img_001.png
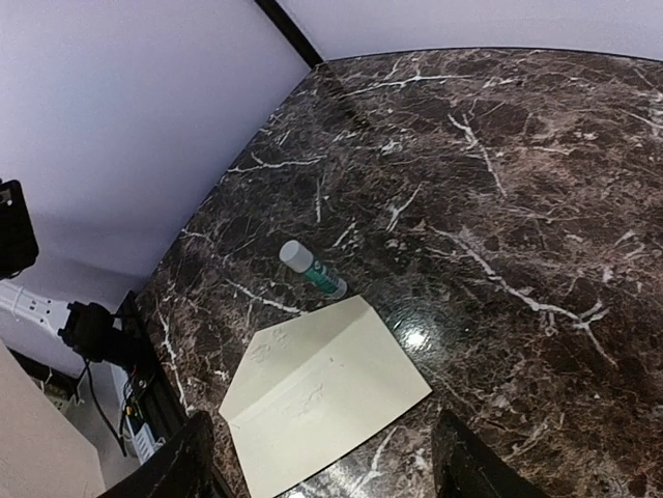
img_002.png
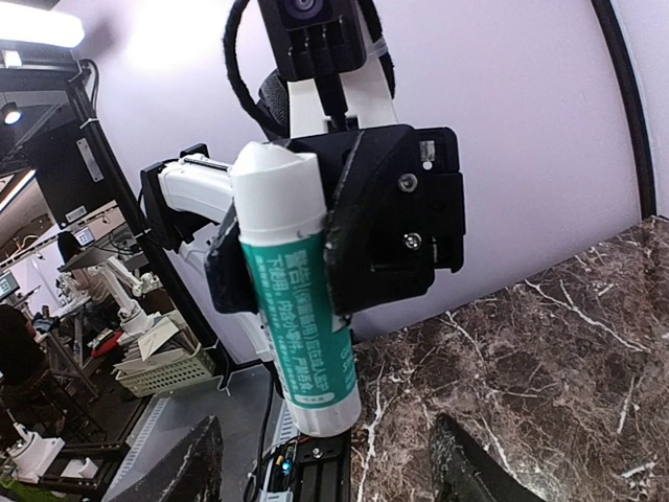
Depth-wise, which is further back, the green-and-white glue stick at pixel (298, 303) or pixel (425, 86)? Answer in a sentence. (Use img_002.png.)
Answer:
Comparing pixel (425, 86) and the green-and-white glue stick at pixel (298, 303), the more distant object is pixel (425, 86).
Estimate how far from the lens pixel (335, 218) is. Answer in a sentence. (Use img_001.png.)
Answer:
Pixel (335, 218) is at a depth of 45.7 centimeters.
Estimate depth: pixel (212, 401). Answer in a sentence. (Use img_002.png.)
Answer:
Pixel (212, 401) appears at a camera distance of 67.6 centimeters.
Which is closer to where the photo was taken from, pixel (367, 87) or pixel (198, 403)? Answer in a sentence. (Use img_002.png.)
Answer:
Measured from the camera, the closer of pixel (367, 87) and pixel (198, 403) is pixel (367, 87).
